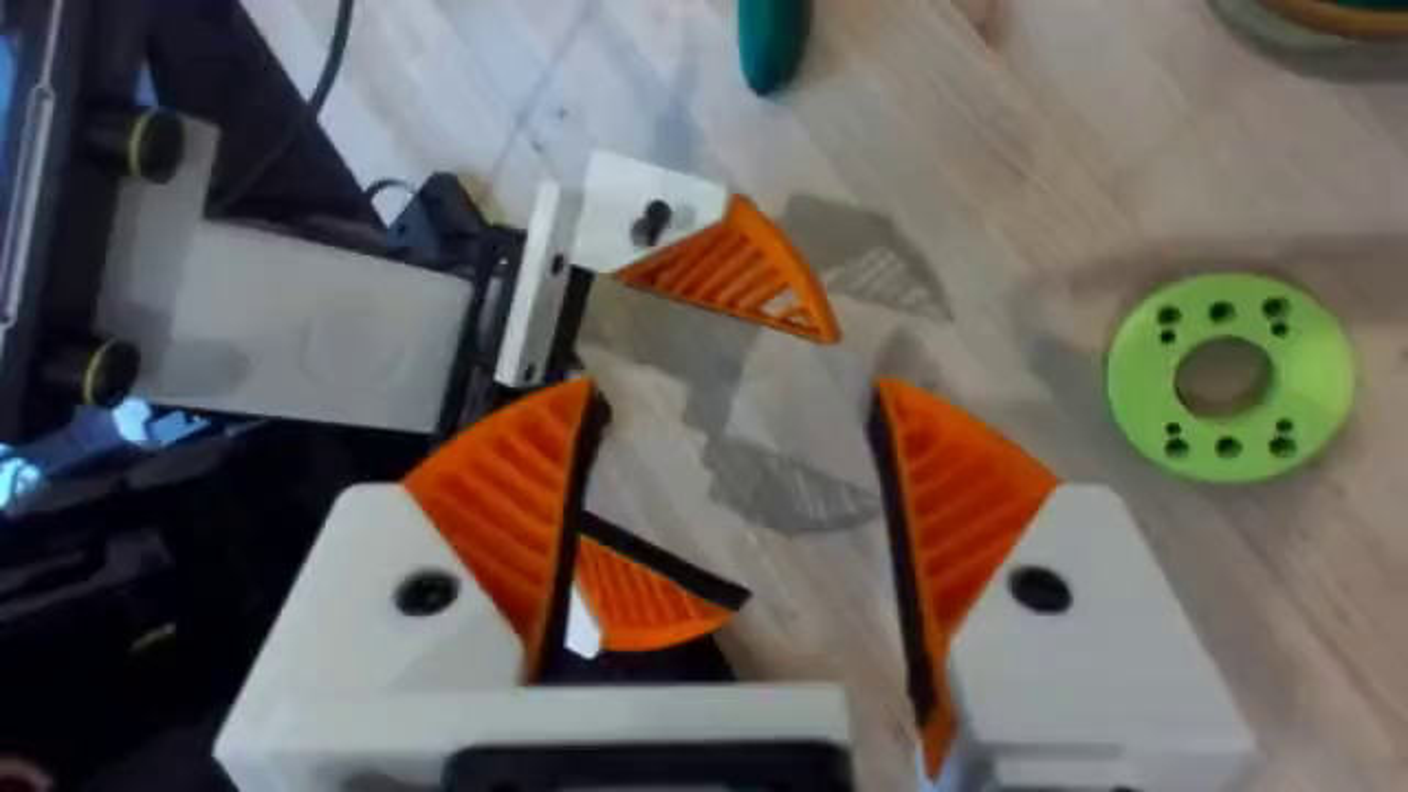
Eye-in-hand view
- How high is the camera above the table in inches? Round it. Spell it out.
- sixteen inches
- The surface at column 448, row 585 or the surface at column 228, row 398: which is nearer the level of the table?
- the surface at column 228, row 398
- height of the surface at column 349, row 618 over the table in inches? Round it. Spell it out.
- fourteen inches
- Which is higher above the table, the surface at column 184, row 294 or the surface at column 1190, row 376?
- the surface at column 184, row 294
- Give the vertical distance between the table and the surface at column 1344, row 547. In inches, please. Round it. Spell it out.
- zero inches
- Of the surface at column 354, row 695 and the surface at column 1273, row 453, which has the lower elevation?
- the surface at column 1273, row 453
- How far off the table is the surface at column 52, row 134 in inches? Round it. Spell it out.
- twelve inches
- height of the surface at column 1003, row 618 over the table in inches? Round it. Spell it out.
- thirteen inches
